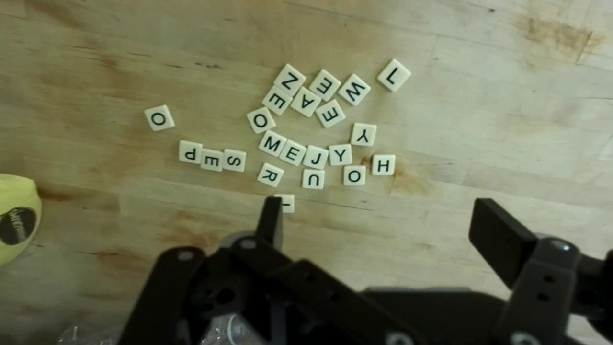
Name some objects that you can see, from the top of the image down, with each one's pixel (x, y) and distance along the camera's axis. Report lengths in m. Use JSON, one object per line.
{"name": "white letter tile", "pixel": [395, 74], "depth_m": 0.268}
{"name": "white letter tile", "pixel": [289, 80], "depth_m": 0.271}
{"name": "white letter tile", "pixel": [324, 85], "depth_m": 0.273}
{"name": "white letter tile", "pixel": [354, 90], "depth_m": 0.274}
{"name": "white letter tile", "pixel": [277, 101], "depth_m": 0.279}
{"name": "white letter tile", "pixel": [330, 113], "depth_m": 0.283}
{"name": "white letter tile", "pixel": [159, 118], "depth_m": 0.287}
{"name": "white letter tile", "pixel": [260, 120], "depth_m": 0.286}
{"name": "white letter tile", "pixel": [363, 134], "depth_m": 0.291}
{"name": "white letter tile", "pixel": [272, 143], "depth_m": 0.295}
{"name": "white letter tile", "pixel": [190, 152], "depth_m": 0.300}
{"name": "white letter tile", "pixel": [293, 153], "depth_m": 0.299}
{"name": "white letter tile", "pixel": [340, 155], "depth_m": 0.300}
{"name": "white letter tile", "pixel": [316, 157], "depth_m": 0.301}
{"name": "white letter tile", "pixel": [234, 160], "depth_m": 0.303}
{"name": "white letter tile", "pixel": [270, 175], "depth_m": 0.310}
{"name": "white letter tile", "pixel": [353, 175], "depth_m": 0.311}
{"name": "yellow bag", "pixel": [20, 203], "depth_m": 0.295}

